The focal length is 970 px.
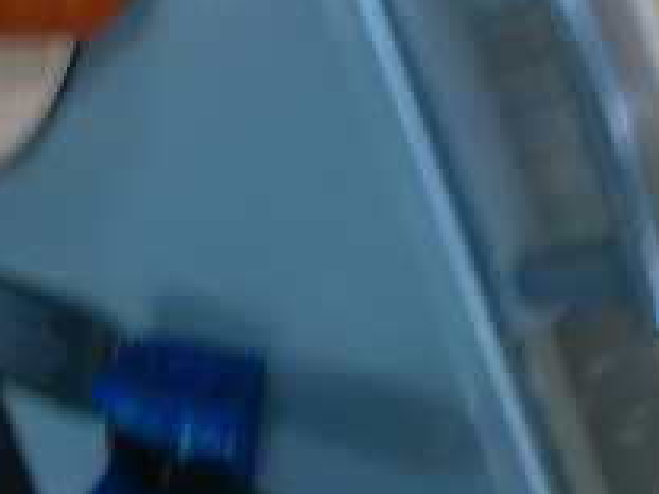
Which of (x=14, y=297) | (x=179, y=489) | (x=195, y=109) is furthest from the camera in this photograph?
(x=14, y=297)

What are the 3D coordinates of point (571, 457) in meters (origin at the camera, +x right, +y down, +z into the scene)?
(0.066, 0.057, 0.268)

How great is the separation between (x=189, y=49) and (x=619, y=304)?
135 millimetres

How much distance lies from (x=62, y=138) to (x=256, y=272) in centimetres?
7.7

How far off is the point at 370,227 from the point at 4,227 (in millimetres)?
133

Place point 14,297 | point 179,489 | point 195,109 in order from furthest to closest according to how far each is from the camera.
point 14,297 → point 195,109 → point 179,489

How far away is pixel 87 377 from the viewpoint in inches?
12.63

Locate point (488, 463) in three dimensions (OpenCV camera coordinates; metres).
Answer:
(0.043, 0.059, 0.268)

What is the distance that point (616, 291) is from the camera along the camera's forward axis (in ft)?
0.774

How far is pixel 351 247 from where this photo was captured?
26.8cm

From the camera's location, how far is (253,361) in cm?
28.6

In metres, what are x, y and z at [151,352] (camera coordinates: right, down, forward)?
(-0.052, 0.031, 0.285)

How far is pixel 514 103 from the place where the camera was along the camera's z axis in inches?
10.84

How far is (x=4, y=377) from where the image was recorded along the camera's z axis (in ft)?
1.116

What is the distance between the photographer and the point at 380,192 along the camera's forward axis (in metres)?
0.260

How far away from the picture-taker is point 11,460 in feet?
1.884

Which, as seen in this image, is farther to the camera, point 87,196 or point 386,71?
point 87,196

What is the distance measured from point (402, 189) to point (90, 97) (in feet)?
0.339

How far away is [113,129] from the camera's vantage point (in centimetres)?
29.3

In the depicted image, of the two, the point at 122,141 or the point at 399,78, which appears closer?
the point at 399,78

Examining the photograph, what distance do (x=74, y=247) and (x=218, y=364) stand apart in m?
0.066

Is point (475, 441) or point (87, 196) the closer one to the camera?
point (475, 441)

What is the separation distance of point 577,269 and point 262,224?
0.089 meters
